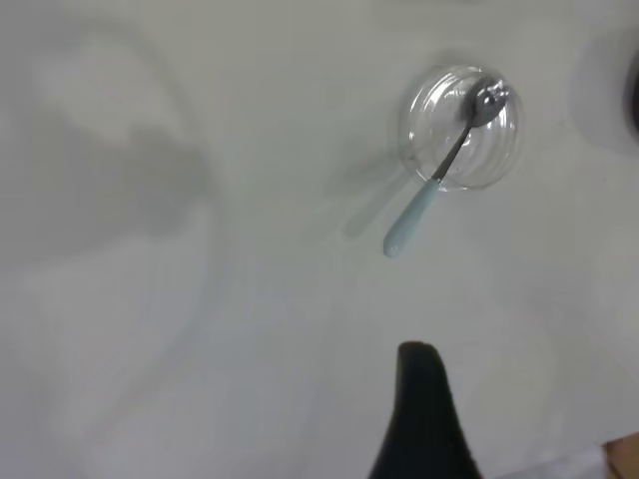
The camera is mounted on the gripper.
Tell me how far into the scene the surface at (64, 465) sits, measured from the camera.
Depth: 38.2 centimeters.
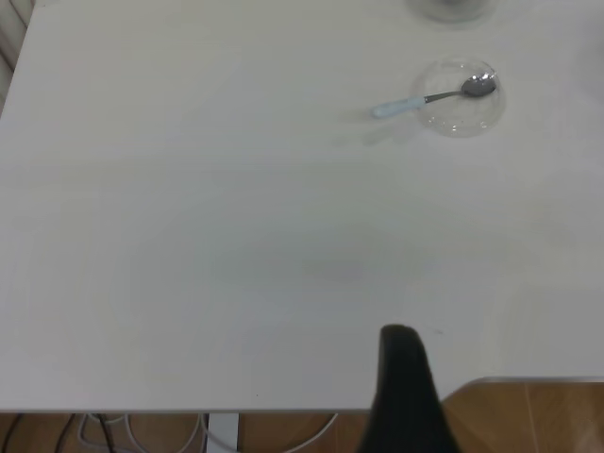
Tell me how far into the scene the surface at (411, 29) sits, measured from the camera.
Depth: 60.9 centimeters.
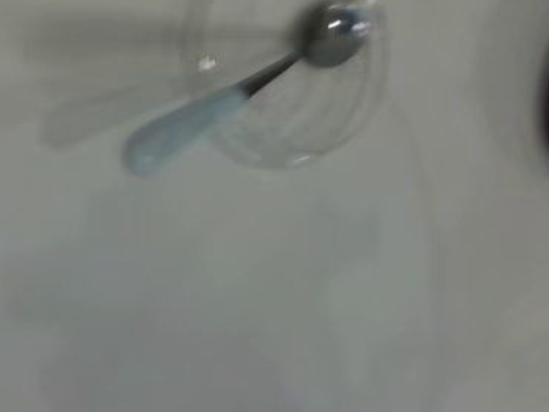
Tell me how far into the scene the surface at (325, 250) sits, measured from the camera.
Depth: 39.8 centimeters.
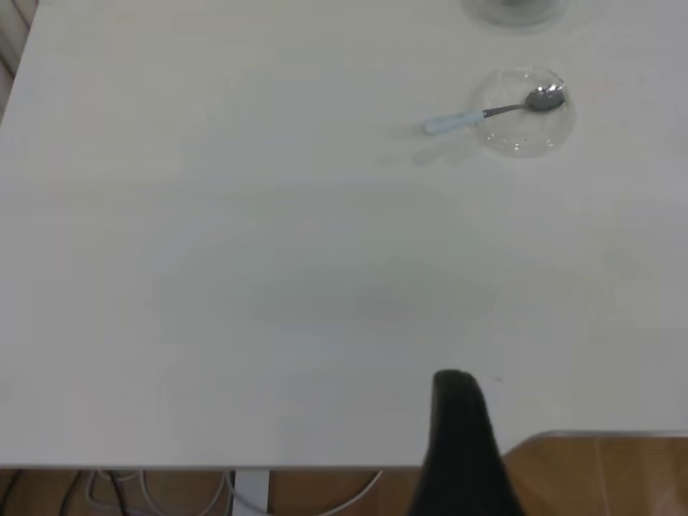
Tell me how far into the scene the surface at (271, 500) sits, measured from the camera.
Depth: 122.5 centimeters.
